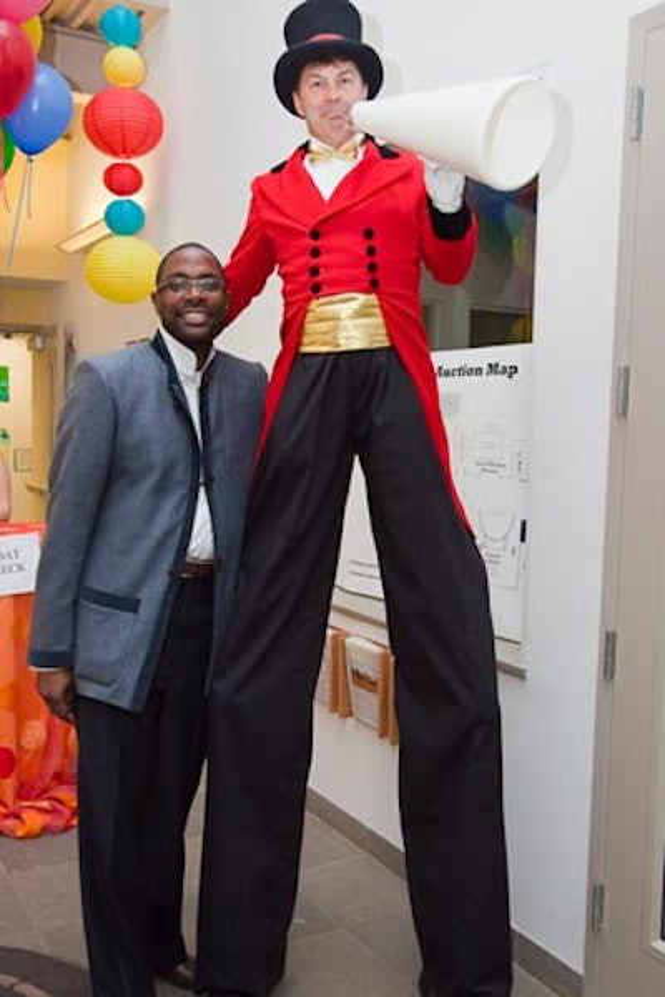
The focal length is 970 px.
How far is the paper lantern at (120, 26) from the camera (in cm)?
359.6
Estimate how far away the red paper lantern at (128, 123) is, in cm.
351.8
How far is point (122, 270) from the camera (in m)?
3.57
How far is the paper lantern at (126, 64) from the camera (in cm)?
358.0
